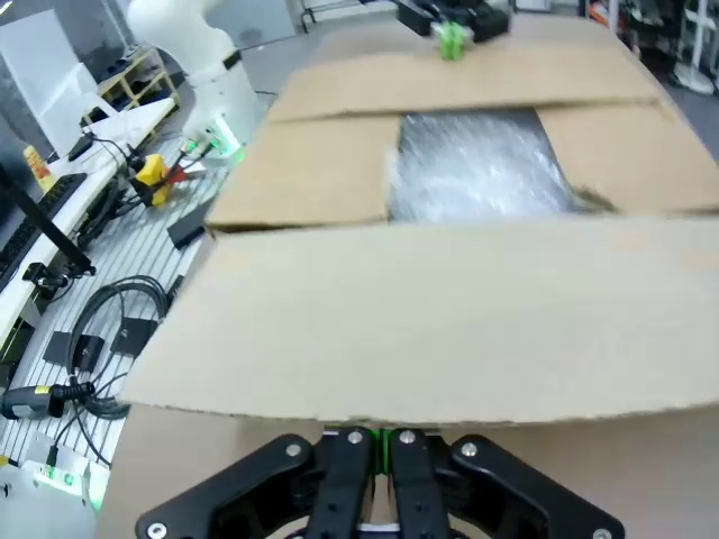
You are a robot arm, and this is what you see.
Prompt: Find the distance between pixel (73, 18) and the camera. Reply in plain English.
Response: The range from the camera to pixel (73, 18) is 2128 millimetres.

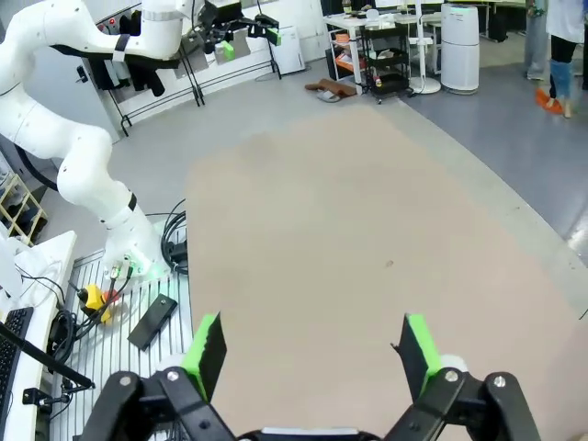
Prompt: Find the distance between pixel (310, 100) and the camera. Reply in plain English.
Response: The range from the camera to pixel (310, 100) is 3056 millimetres.

